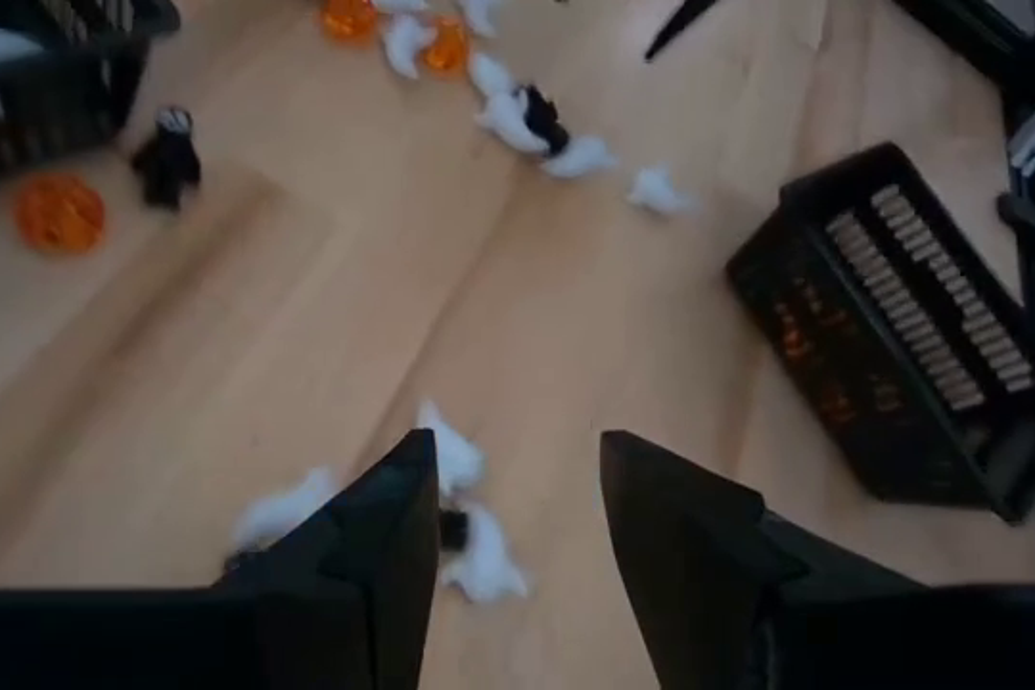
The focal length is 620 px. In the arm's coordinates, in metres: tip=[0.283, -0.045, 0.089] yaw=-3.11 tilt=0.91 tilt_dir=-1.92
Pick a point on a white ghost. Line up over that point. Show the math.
White ghost: at (459, 457)
Where the gripper would land: (374, 546)
Offset right in the image ≈ 0.025 m
Offset up in the image ≈ 0.029 m
Image right, in the arm's axes = (cos(yaw), sin(yaw)) = (cos(-3.11), sin(-3.11)) = (-1.000, -0.032)
Image up, in the arm's axes = (-sin(yaw), cos(yaw)) = (0.032, -1.000)
Move = offset right × image right + offset up × image up = 0.025 × (-1.000, -0.032) + 0.029 × (0.032, -1.000) = (-0.024, -0.030) m
Target = tip + move = (0.283, -0.045) + (-0.024, -0.030) = (0.259, -0.075) m
Length of the move = √((-0.024)² + (-0.030)²) = 0.038 m
Lined up before the move (within 0.02 m)? 0.038 ≥ 0.02, so no
